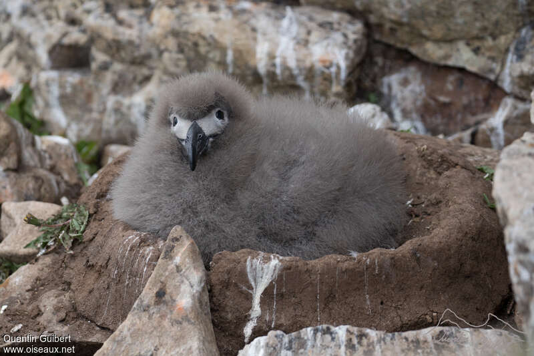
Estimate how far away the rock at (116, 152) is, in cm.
730.1
